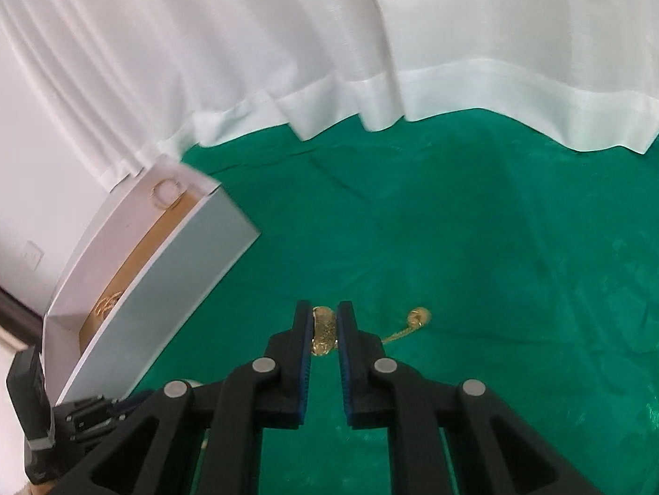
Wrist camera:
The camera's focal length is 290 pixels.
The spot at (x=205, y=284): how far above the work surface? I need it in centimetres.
1.6
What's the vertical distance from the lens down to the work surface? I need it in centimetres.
25.5
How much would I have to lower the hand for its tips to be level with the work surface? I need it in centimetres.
14.0
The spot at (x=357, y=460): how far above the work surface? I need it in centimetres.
0.0
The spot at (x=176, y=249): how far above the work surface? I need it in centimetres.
8.7
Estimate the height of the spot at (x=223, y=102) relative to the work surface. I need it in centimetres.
10.2
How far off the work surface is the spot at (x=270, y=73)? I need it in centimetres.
13.6
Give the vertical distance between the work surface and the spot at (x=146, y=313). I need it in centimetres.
6.2
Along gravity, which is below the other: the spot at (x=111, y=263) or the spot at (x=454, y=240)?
spot at (x=454, y=240)
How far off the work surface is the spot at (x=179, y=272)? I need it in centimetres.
6.2
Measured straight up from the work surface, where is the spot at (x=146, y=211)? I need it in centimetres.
4.3
